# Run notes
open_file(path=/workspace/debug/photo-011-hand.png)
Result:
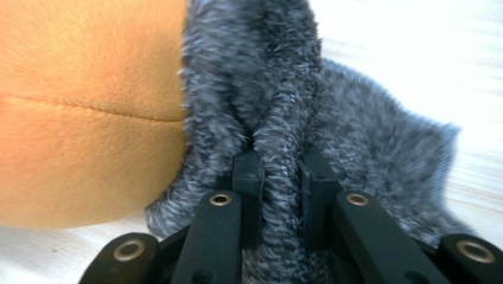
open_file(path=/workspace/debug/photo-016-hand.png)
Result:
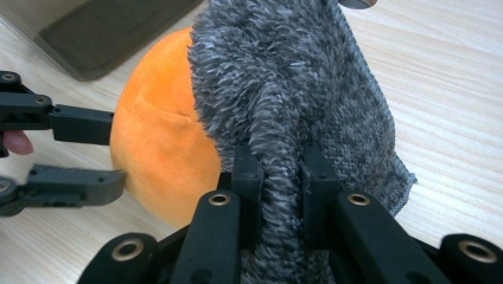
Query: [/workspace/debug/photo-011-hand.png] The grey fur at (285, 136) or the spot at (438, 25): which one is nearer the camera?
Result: the grey fur at (285, 136)
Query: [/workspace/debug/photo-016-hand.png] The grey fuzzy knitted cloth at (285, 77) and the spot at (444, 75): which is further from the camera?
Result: Farther: the spot at (444, 75)
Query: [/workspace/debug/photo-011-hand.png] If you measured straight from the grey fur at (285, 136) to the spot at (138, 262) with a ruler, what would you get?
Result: It comes to 5.3 cm.
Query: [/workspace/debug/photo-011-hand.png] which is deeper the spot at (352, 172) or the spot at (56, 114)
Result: The spot at (352, 172) is further.
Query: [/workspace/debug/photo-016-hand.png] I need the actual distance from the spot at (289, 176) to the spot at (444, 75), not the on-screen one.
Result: The distance is about 24.9 cm.
